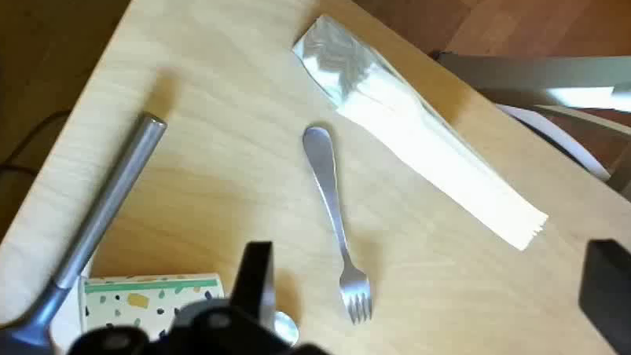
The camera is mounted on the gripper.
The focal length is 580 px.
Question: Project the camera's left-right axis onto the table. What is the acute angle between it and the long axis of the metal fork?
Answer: 77 deg

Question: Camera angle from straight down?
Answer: 24 deg

